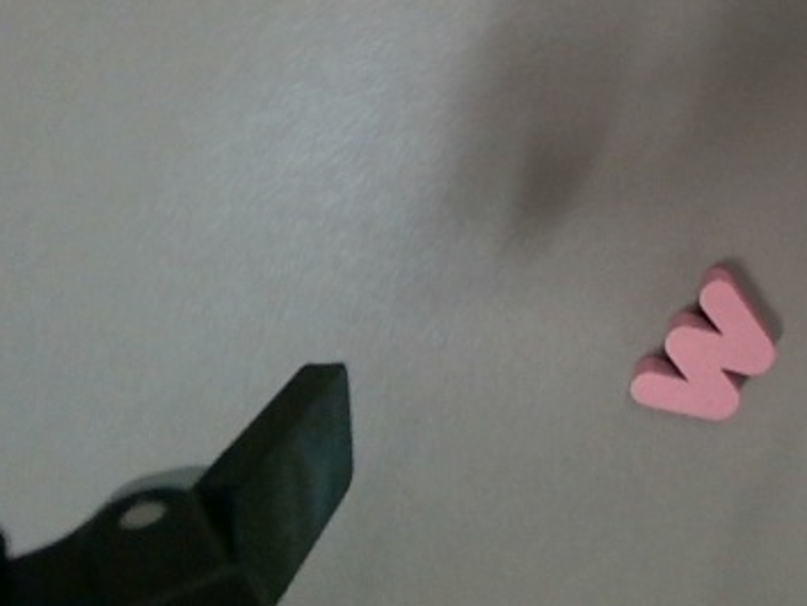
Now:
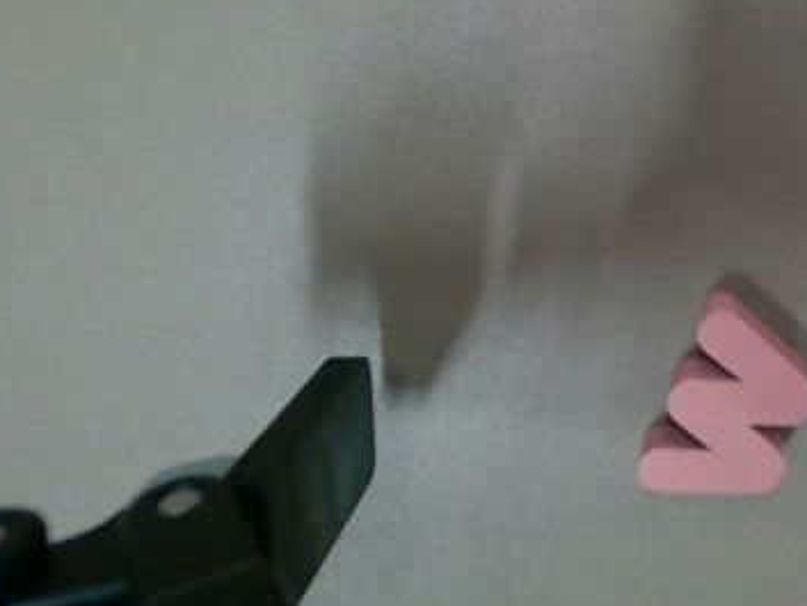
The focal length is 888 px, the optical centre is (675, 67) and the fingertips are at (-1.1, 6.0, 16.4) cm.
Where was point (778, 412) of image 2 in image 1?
[744, 362]
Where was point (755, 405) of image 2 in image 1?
[728, 354]
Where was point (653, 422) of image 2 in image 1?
[648, 353]
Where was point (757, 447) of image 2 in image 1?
[722, 385]
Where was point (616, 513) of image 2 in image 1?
[604, 414]
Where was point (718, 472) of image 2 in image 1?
[690, 398]
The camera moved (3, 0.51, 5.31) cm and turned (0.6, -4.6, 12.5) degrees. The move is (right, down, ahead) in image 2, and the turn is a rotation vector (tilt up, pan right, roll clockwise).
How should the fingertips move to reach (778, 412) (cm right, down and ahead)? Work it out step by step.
Same point in image 1: (744, 362)
Lens distortion: small
Without the rotation = (744, 362) rotated by (-0.6, 4.6, -12.5) degrees = (881, 346)
Shift in x = 881 - 778 = 103 px
Pixels from centre = 881 - 675 = 206 px
Depth = (focal length * move right - pixels from centre * move ahead) / shift = (888 * 3 - 206 * 5.31) / 103 = (2664 - 1093.86) / 103 = 1570.14 / 103 = 15.2 cm
Right of the camera = (x - centre x) * depth / focal length = (778 - 675) * 15.2 / 888 = 1.8 cm
Down from the camera = (y - centre y) * depth / focal length = (412 - 67) * 15.2 / 888 = 5.9 cm
Offset = (right, down, depth) - fingertips = (1.8, 5.9, 15.2) - (-1.1, 6.0, 16.4) = (2.9, -0.1, -1.2) cm
Between the fingers? maybe
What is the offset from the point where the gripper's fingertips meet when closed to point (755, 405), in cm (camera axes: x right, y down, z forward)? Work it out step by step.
Same point in image 1: (728, 354)
Lens distortion: small
Without the rotation = (728, 354) rotated by (-0.6, 4.6, -12.5) degrees = (863, 341)
Shift in x = 863 - 755 = 108 px
Pixels from centre = 863 - 675 = 188 px
Depth = (focal length * move right - pixels from centre * move ahead) / shift = (888 * 3 - 188 * 5.31) / 108 = (2664 - 998.28) / 108 = 1665.72 / 108 = 15.4 cm
Right of the camera = (x - centre x) * depth / focal length = (755 - 675) * 15.4 / 888 = 1.4 cm
Down from the camera = (y - centre y) * depth / focal length = (405 - 67) * 15.4 / 888 = 5.9 cm
Offset = (right, down, depth) - fingertips = (1.4, 5.9, 15.4) - (-1.1, 6.0, 16.4) = (2.5, -0.1, -1.0) cm
Between the fingers? maybe
